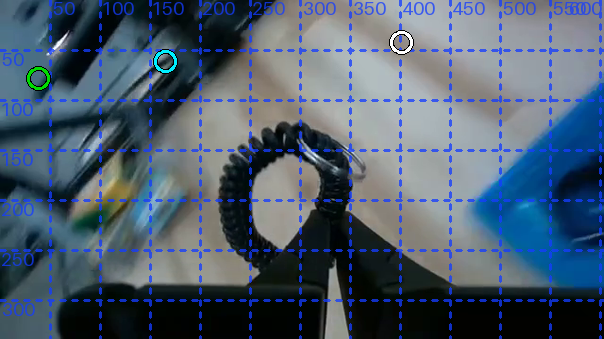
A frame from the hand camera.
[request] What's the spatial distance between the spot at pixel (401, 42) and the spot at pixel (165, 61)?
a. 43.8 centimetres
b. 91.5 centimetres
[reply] a
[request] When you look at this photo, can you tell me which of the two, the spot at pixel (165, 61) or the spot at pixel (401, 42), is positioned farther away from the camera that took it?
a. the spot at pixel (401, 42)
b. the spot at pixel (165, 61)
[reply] b
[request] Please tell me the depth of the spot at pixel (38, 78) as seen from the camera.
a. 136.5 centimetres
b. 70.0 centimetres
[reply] b
